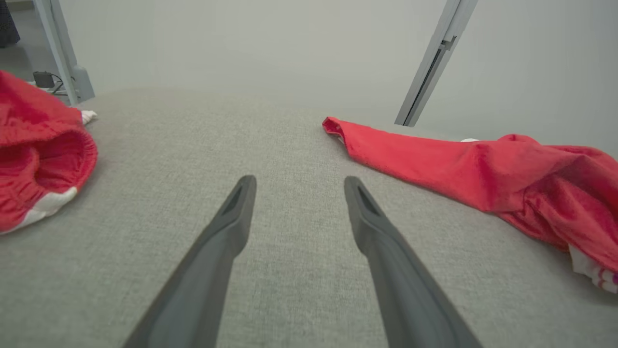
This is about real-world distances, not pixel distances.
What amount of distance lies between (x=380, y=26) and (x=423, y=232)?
1.801 feet

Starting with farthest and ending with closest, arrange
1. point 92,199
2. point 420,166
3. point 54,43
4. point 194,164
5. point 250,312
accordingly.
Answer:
point 54,43 → point 420,166 → point 194,164 → point 92,199 → point 250,312

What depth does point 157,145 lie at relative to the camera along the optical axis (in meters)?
0.25

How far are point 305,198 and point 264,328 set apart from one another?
10.8 cm

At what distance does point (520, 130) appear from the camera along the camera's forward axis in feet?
2.29

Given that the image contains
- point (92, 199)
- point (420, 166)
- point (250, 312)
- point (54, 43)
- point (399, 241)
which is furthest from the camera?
point (54, 43)

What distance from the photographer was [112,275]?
143 mm

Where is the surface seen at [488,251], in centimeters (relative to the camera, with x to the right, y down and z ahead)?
(15.8, 7.4, 20.3)

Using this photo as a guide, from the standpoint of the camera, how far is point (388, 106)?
2.284ft

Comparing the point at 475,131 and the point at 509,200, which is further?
the point at 475,131

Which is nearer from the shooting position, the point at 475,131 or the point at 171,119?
the point at 171,119

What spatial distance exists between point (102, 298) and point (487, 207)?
0.33 metres

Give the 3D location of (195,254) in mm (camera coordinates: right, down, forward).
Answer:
(-32, 25, 68)

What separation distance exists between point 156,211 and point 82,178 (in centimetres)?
6.7

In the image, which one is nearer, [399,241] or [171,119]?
[399,241]

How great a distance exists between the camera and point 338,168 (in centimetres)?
26.4

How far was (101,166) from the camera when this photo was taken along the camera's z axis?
0.695 feet

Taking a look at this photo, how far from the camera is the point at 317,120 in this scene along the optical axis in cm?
36.7

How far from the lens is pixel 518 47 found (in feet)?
1.90

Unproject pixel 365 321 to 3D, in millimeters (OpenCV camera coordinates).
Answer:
(36, 96, 146)

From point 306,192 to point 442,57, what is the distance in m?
0.62

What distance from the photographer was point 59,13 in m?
0.63

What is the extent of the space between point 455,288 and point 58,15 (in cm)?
107.6
